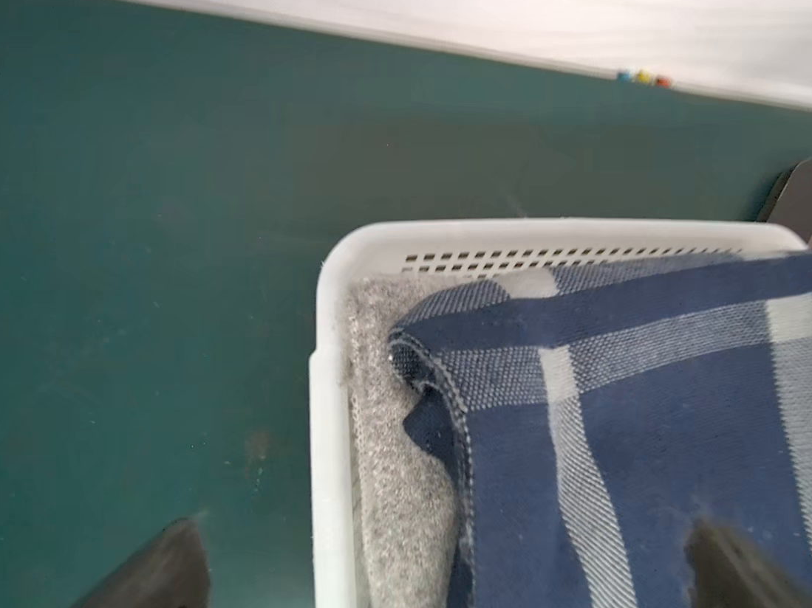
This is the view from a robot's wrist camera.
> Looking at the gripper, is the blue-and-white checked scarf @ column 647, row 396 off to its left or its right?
Right.
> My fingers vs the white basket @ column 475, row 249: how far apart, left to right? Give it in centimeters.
Right 1.3 centimeters.
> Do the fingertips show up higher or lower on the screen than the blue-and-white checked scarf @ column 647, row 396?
Lower.
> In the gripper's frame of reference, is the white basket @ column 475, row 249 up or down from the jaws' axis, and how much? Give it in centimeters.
Down 2.8 centimeters.
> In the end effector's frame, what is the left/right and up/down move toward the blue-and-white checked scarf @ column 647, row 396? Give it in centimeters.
Right 9.0 centimeters, then down 6.2 centimeters.
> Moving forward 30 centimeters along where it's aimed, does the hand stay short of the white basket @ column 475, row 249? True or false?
False.
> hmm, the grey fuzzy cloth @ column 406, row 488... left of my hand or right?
Left.
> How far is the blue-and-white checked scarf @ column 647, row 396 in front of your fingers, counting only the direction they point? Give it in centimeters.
11.9 centimeters.
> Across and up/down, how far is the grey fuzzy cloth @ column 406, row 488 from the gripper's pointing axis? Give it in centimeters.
Left 2.0 centimeters, then down 8.5 centimeters.
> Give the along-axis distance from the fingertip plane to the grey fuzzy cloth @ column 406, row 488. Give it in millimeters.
90 millimeters.
